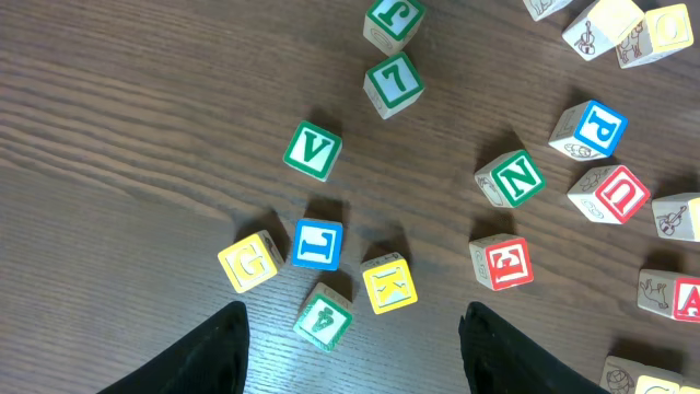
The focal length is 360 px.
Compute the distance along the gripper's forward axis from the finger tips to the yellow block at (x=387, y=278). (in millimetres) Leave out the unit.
116
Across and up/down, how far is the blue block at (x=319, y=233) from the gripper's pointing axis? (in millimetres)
21 to the left, 51 down
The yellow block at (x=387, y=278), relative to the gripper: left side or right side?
right
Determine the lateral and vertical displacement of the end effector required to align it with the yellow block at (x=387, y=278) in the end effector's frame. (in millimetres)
23 to the right, 78 down
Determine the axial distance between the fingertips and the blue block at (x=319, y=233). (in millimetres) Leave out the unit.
127
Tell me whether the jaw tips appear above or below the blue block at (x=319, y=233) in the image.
below
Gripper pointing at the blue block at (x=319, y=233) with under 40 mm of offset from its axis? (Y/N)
N
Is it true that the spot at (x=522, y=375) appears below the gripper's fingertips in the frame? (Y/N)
Y
